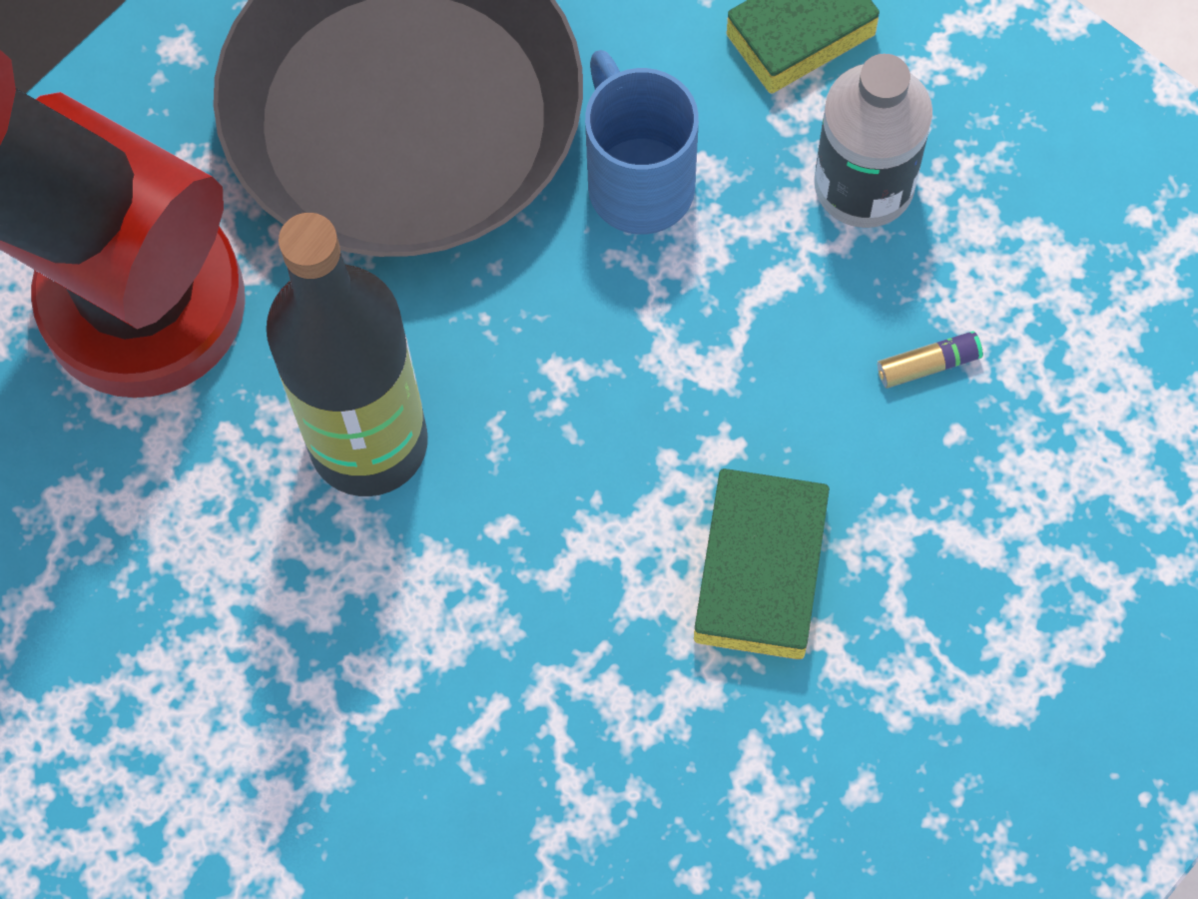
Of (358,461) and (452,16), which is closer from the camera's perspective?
(358,461)

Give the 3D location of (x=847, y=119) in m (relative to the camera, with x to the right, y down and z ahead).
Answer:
(0.152, -0.202, 1.490)

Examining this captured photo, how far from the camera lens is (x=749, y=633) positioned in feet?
4.806

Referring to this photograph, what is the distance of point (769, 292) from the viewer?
5.162 ft

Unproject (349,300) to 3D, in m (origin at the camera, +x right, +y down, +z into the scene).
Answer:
(-0.135, -0.081, 1.318)

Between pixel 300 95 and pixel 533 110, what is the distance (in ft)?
0.510

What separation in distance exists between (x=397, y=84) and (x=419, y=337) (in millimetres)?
182

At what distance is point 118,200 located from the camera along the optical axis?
137.2cm

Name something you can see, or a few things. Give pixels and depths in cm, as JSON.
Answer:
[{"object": "mug", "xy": [640, 135], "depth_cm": 160.3}, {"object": "bottle", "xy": [872, 142], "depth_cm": 148.9}]

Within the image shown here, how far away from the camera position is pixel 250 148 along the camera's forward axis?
5.219 ft

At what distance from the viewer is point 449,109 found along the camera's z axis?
5.307ft

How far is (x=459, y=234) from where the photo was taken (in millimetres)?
1577

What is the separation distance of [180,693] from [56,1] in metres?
0.696

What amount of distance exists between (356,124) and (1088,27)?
494 millimetres

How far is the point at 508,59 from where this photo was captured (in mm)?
1630

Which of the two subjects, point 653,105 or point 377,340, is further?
point 653,105

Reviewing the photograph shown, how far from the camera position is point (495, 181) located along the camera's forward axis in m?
1.599

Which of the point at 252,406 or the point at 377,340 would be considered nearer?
the point at 377,340
